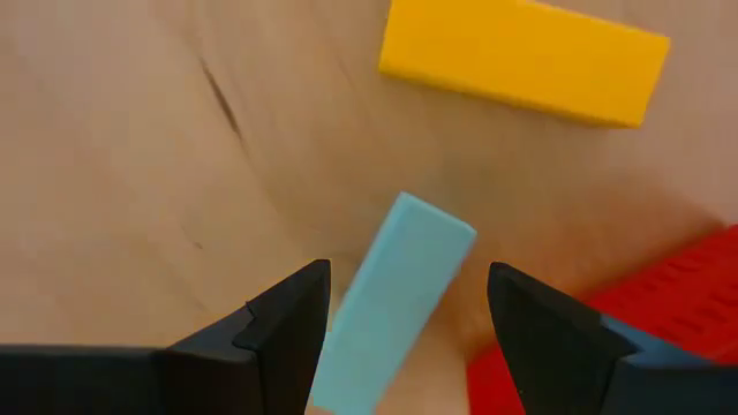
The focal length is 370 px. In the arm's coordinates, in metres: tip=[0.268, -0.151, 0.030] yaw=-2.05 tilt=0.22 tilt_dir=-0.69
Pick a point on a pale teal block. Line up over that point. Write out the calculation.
Pale teal block: pixel (398, 293)
Going straight down, the gripper lands at: (395, 249)
Offset right in the image ~ 0.002 m
Offset up in the image ~ -0.018 m
Image right, in the arm's axes = (cos(yaw), sin(yaw)) = (cos(-2.05), sin(-2.05)) = (-0.461, -0.887)
Image up, in the arm's axes = (-sin(yaw), cos(yaw)) = (0.887, -0.461)
Move = offset right * image right + offset up * image up = 0.002 * (-0.461, -0.887) + (-0.018) * (0.887, -0.461) = (-0.017, 0.007) m
Goal = tip + move = (0.268, -0.151) + (-0.017, 0.007) = (0.251, -0.144) m
Distance to move = sqrt((-0.017)**2 + 0.007**2) = 0.018 m
Lined up to begin with (within 0.02 m)? 0.018 < 0.02, so yes
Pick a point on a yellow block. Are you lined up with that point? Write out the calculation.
Yellow block: pixel (525, 58)
Going straight down, the gripper lands at: (395, 249)
Offset right in the image ~ 0.042 m
Offset up in the image ~ 0.068 m
Image right, in the arm's axes = (cos(yaw), sin(yaw)) = (cos(-2.05), sin(-2.05)) = (-0.461, -0.887)
Image up, in the arm's axes = (-sin(yaw), cos(yaw)) = (0.887, -0.461)
Move = offset right * image right + offset up * image up = 0.042 * (-0.461, -0.887) + 0.068 * (0.887, -0.461) = (0.041, -0.069) m
Goal = tip + move = (0.268, -0.151) + (0.041, -0.069) = (0.309, -0.220) m
Distance to move = sqrt(0.041**2 + (-0.069)**2) = 0.080 m
Lined up (within 0.02 m)? 0.080 >= 0.02, so no
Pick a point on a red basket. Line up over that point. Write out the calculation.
Red basket: pixel (680, 311)
Going straight down, the gripper lands at: (395, 249)
Offset right in the image ~ 0.100 m
Offset up in the image ~ -0.020 m
Image right, in the arm's axes = (cos(yaw), sin(yaw)) = (cos(-2.05), sin(-2.05)) = (-0.461, -0.887)
Image up, in the arm's axes = (-sin(yaw), cos(yaw)) = (0.887, -0.461)
Move = offset right * image right + offset up * image up = 0.100 * (-0.461, -0.887) + (-0.020) * (0.887, -0.461) = (-0.064, -0.079) m
Goal = tip + move = (0.268, -0.151) + (-0.064, -0.079) = (0.204, -0.230) m
Distance to move = sqrt((-0.064)**2 + (-0.079)**2) = 0.102 m
Lined up to begin with (within 0.02 m)? 0.102 >= 0.02, so no
